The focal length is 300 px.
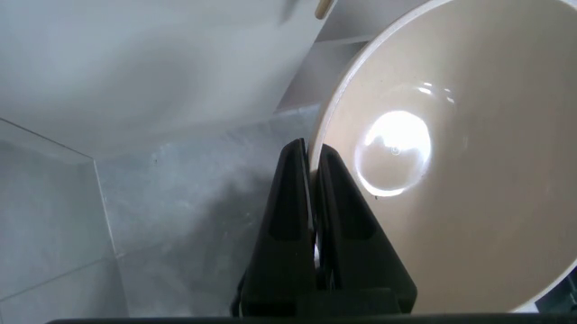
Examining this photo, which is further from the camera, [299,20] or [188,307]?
[188,307]

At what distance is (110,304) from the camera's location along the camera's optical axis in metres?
0.611

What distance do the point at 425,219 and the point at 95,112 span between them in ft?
1.311

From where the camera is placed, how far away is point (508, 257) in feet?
0.498

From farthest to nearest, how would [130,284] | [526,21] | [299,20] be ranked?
[130,284]
[299,20]
[526,21]

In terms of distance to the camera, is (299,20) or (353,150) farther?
(299,20)

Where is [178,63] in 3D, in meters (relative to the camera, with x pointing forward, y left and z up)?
(0.323, 0.121, 0.113)

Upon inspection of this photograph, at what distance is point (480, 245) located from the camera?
0.529ft

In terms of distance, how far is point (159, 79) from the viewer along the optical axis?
1.139ft

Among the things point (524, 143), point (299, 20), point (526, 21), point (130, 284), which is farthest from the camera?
point (130, 284)

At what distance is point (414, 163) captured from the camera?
0.182 meters

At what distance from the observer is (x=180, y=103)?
446 mm

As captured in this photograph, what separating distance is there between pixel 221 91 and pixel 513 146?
381 mm

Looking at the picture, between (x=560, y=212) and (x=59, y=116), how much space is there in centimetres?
46.9

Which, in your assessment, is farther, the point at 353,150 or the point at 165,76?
the point at 165,76

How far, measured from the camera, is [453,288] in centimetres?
15.2

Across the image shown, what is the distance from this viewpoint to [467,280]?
0.153 m

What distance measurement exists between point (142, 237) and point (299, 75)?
55.1 cm

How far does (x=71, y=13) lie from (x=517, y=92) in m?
0.282

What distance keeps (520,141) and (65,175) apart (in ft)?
2.216

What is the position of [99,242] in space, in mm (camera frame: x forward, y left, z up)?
(634, 406, -163)

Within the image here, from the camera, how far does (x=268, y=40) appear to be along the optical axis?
339mm

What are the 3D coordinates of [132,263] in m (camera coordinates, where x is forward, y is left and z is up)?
(0.702, 0.372, -0.230)
